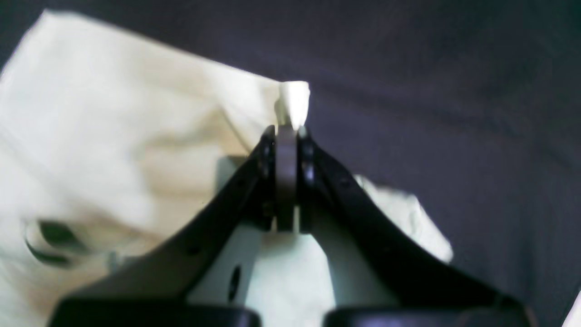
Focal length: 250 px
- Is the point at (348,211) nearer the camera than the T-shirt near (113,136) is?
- Yes
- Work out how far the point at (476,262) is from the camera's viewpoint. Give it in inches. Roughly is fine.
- Approximately 7 inches
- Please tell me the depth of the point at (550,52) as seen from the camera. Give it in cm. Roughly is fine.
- Approximately 16 centimetres
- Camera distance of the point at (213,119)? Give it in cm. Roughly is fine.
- Approximately 14 centimetres
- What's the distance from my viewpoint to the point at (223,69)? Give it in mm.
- Approximately 139 millimetres
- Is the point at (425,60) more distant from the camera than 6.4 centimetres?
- Yes
